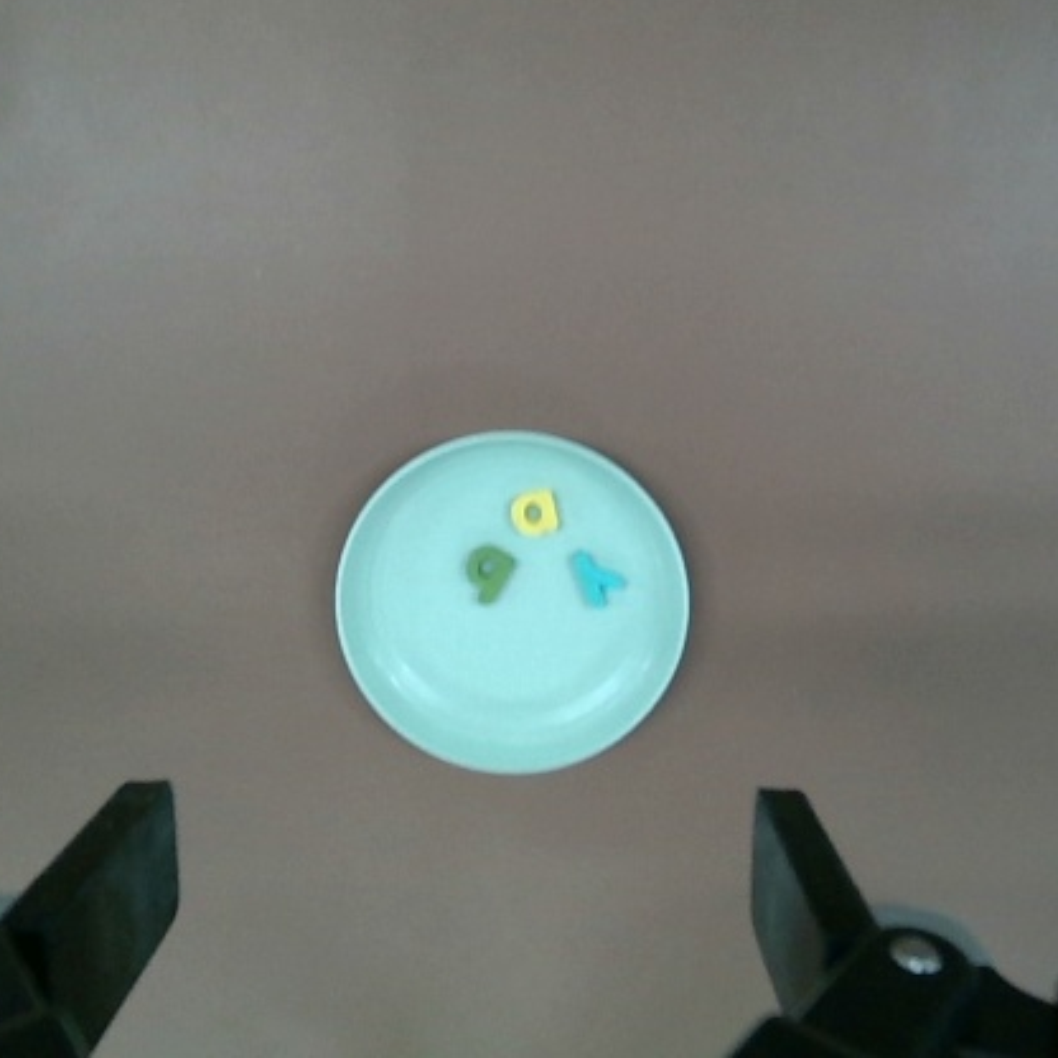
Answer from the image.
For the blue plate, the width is 19.8cm.
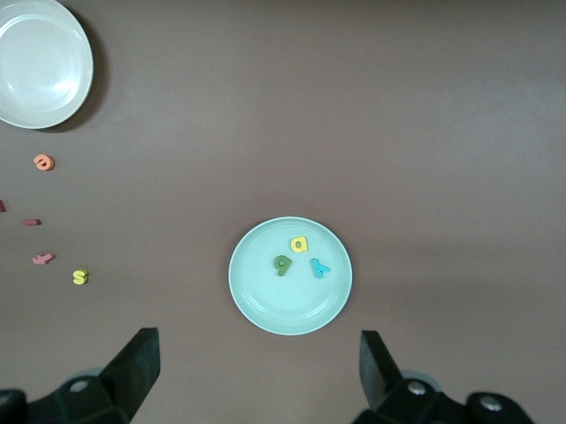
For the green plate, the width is 19.8cm.
